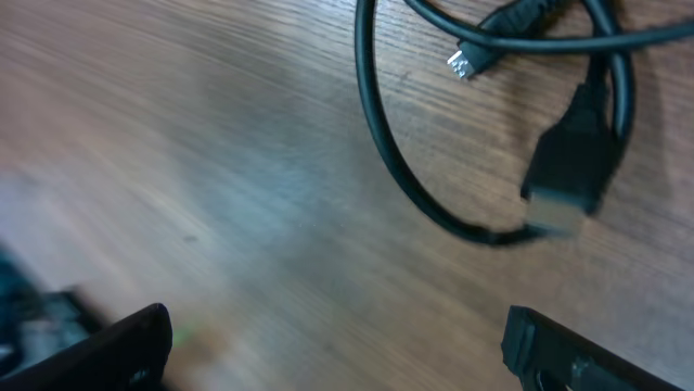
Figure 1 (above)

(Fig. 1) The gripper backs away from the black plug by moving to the left.
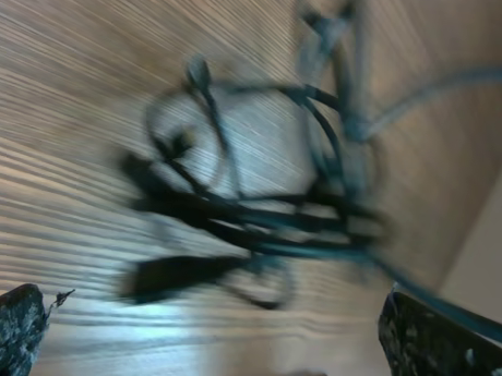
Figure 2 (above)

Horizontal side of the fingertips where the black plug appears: left
